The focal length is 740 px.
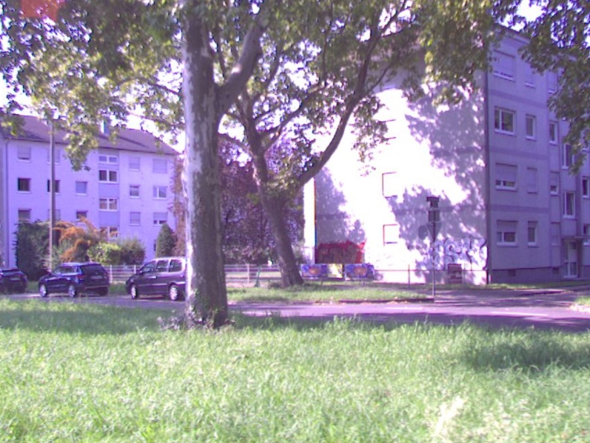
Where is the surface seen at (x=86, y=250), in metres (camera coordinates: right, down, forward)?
(-14.32, 1.92, 52.29)

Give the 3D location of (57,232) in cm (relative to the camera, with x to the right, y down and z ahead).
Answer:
(-1692, 82, 5433)

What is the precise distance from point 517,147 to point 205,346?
31.4m

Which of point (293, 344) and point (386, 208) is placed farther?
point (386, 208)

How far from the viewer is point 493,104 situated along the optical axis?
35.9 m

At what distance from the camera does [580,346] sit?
28.4ft

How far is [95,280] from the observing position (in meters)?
35.3

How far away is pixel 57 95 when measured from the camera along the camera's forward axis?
3068 cm

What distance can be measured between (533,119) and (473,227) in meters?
7.54

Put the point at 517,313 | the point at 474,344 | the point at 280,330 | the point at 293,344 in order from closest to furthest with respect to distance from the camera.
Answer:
1. the point at 474,344
2. the point at 293,344
3. the point at 280,330
4. the point at 517,313

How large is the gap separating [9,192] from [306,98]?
155 feet

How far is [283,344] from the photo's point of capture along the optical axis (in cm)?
973

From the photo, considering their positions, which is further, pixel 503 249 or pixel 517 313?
pixel 503 249

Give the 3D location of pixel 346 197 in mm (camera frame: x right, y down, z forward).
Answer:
(2988, -1322, 41913)

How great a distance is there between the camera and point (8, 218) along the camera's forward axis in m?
68.6

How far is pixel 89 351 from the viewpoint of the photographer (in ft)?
27.1

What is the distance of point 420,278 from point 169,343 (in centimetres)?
2931

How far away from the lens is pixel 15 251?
5535 centimetres

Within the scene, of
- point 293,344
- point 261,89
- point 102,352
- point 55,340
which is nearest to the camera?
point 102,352

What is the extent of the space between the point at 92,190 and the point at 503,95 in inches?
1899

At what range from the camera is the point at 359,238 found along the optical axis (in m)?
41.1

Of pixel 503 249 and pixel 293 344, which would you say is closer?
pixel 293 344

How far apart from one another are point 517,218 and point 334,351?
30693 millimetres
